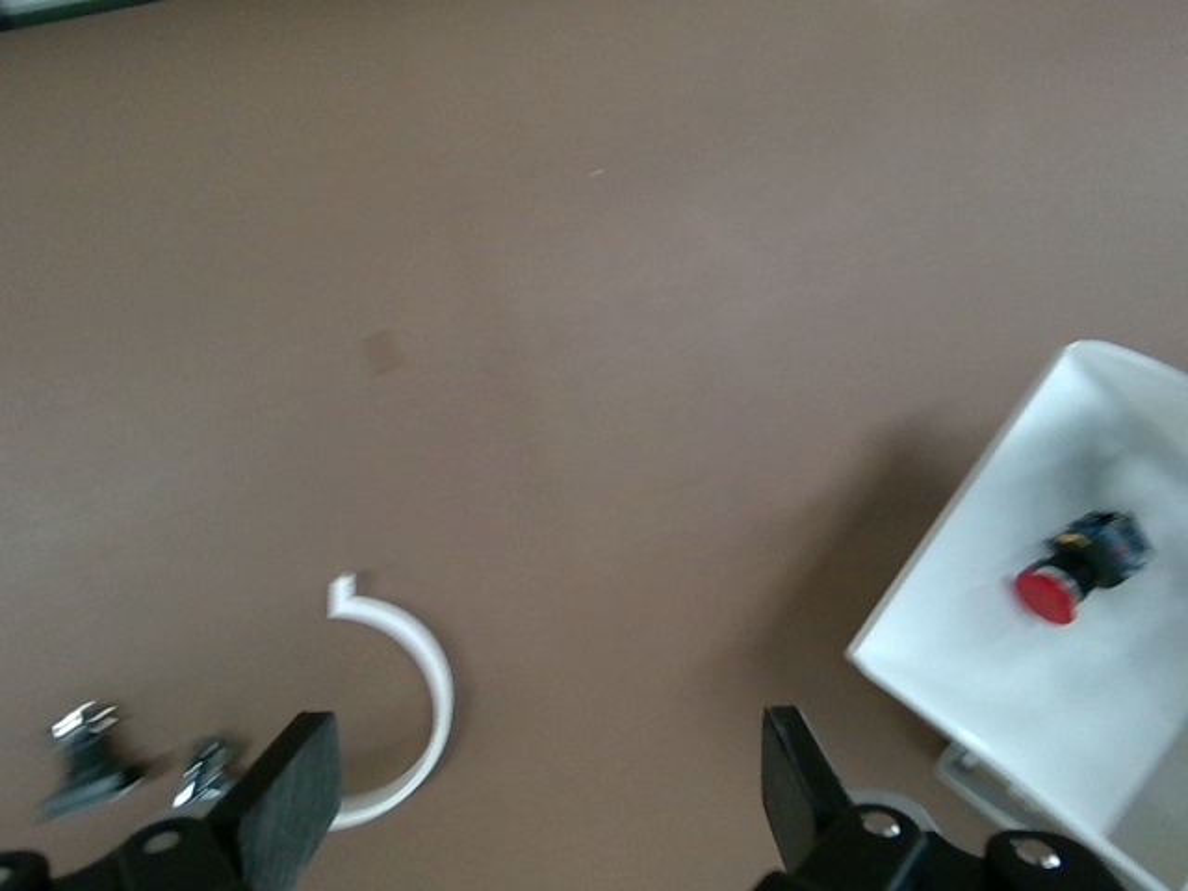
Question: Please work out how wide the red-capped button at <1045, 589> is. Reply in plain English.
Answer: Around 4.1 centimetres across.

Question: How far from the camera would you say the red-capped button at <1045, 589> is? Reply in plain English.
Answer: It's 47.0 centimetres away.

